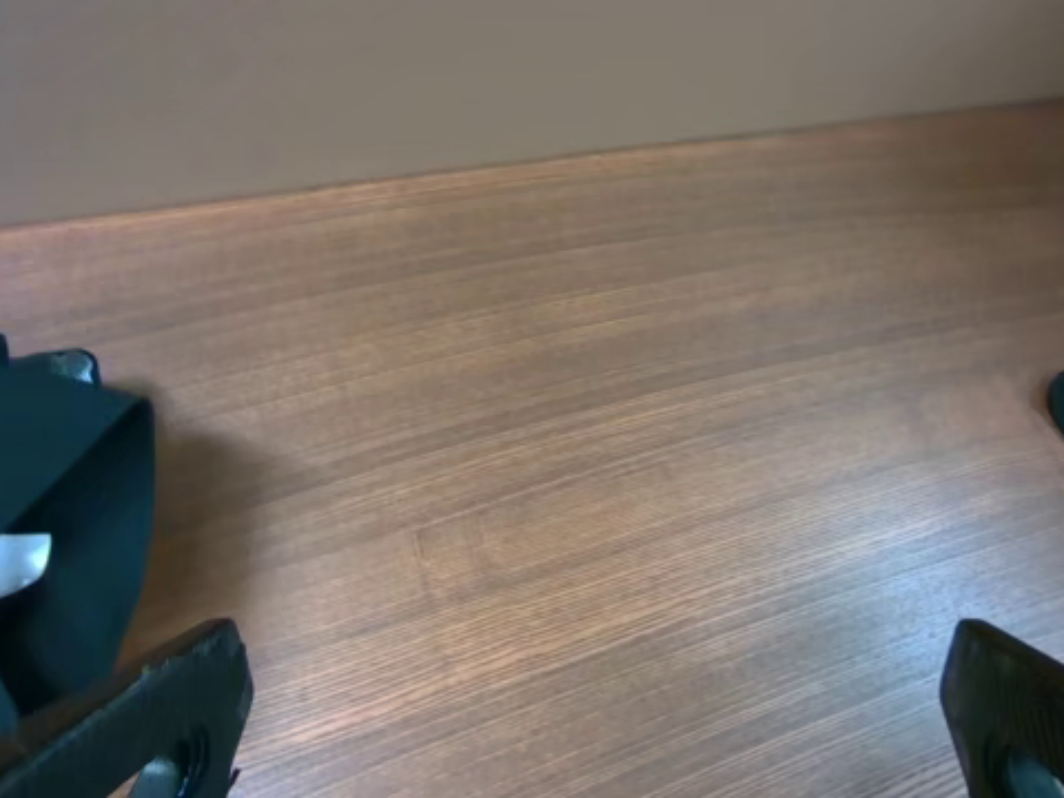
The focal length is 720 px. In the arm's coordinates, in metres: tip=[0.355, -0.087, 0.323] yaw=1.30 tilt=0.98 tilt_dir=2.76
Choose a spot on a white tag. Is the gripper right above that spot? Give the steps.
White tag: at (7, 566)
Going straight down, the gripper lands at: (493, 764)
Error right in the image ≈ -0.216 m
Error up in the image ≈ 0.069 m
Image right, in the arm's axes = (cos(yaw), sin(yaw)) = (cos(1.30), sin(1.30)) = (0.267, 0.964)
Image up, in the arm's axes = (-sin(yaw), cos(yaw)) = (-0.964, 0.267)
Move = error right × image right + error up × image up = -0.216 × (0.267, 0.964) + 0.069 × (-0.964, 0.267) = (-0.124, -0.190) m
Goal = tip + move = (0.355, -0.087) + (-0.124, -0.190) = (0.231, -0.277) m
Distance to move = √((-0.124)² + (-0.190)²) = 0.227 m
Lined up (within 0.02 m)? 0.227 ≥ 0.02, so no
